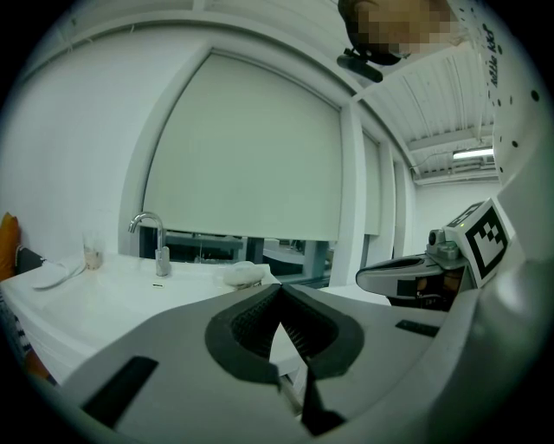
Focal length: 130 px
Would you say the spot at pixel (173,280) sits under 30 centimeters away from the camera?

no

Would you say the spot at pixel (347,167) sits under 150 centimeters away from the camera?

yes

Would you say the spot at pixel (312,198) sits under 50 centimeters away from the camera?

no

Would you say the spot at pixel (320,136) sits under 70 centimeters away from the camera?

no

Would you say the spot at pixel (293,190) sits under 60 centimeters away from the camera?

no

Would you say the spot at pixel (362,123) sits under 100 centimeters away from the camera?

no

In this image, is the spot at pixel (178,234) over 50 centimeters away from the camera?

yes

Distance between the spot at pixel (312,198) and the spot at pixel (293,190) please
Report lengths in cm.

20.1 centimeters

